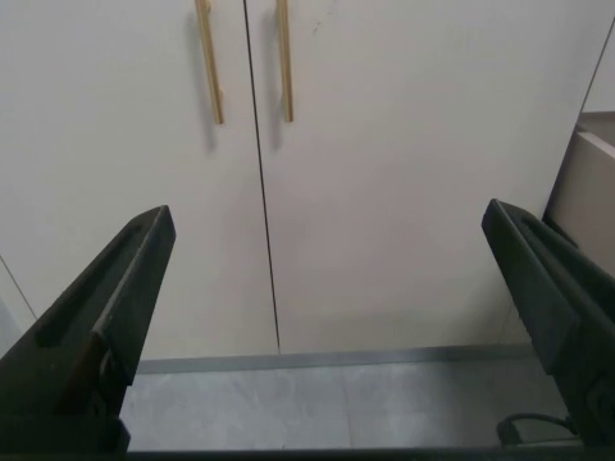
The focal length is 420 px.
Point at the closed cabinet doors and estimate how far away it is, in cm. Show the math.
Position in the image: (405, 192)
Edges: (264, 176), (555, 176)
Size in pixels = 555 - 264 = 291 px
Physical size ≈ 39.3 cm
Distance = focal length × physical size / size in pixels = 420 × 39.3 / 291 = 56.7 cm
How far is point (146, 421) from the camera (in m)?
0.786
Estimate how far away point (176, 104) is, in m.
0.471
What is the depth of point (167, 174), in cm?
52.4
